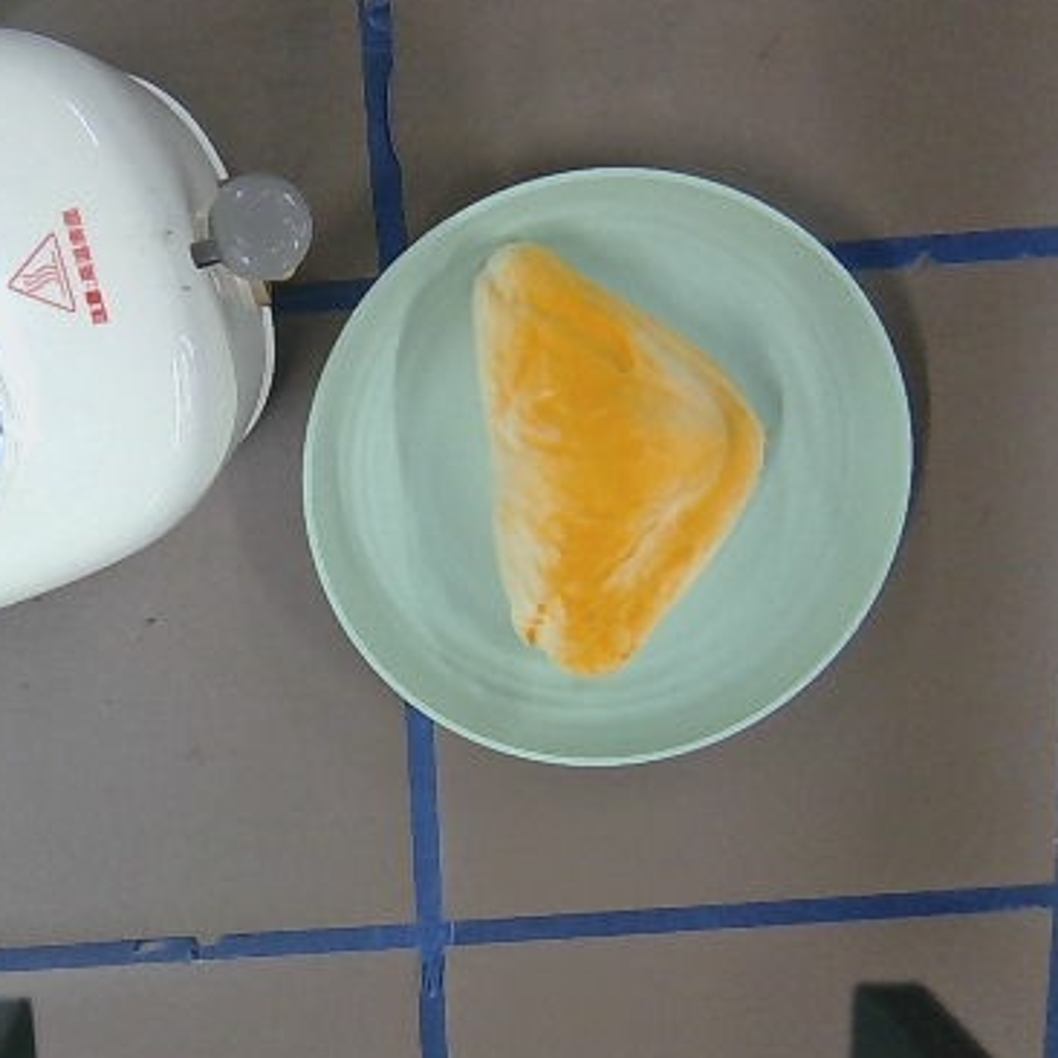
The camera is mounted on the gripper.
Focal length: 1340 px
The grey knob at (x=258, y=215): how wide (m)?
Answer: About 0.025 m
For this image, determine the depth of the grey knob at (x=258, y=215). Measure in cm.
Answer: About 31.1 cm
